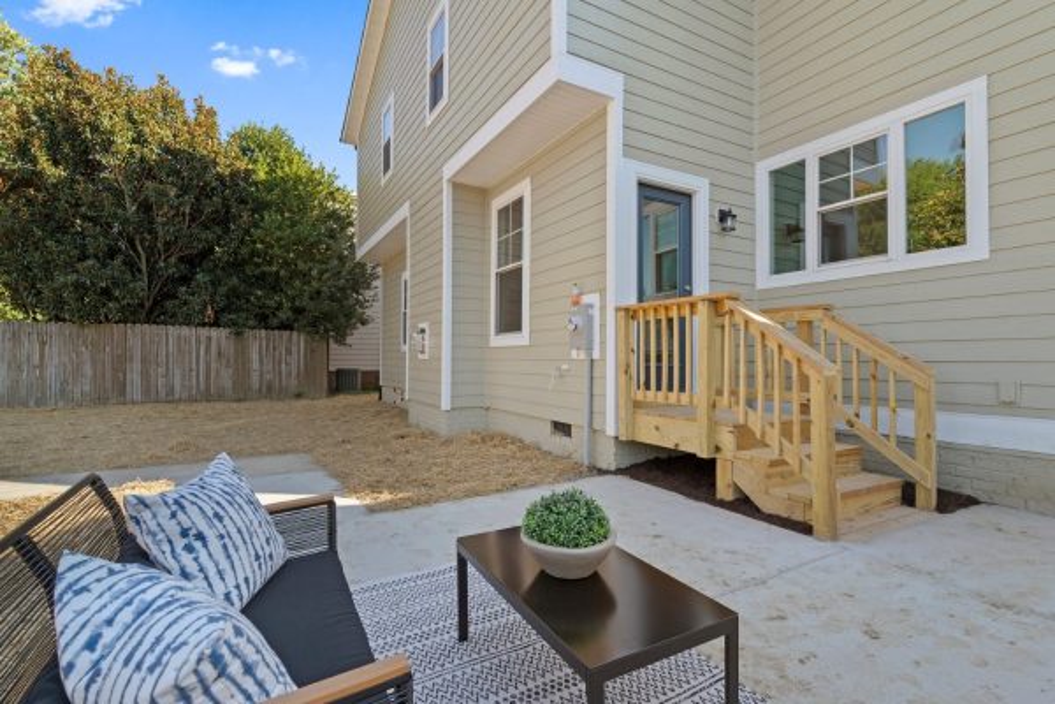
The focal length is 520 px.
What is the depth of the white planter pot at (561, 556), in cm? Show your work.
Edges: (520, 540), (614, 542)
True size ≈ 30.4 cm
Size in the image = √((614 − 520)² + (542 − 540)²) = 94 px
Distance from the camera = focal length × true size ÷ size in the image = 520 × 30.4 ÷ 94 = 168.2 cm
